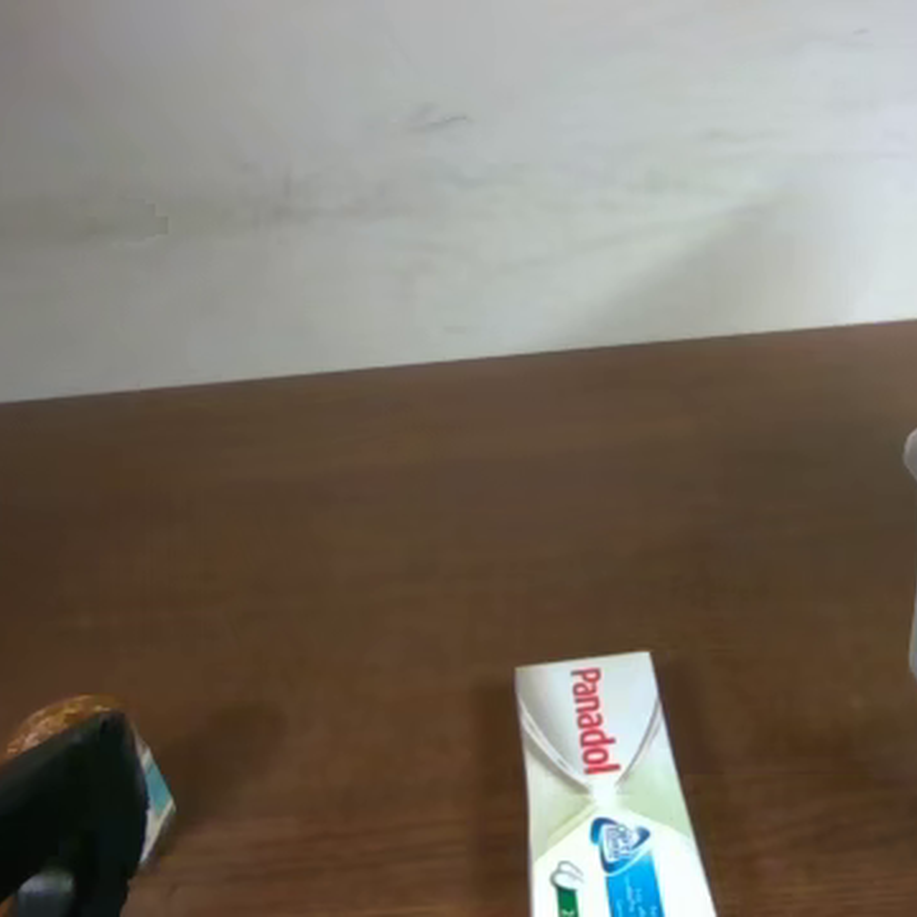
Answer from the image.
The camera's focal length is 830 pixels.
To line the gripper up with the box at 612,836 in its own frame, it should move 19 millimeters to the right and 131 millimeters down.
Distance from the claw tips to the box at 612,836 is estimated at 163 millimeters.
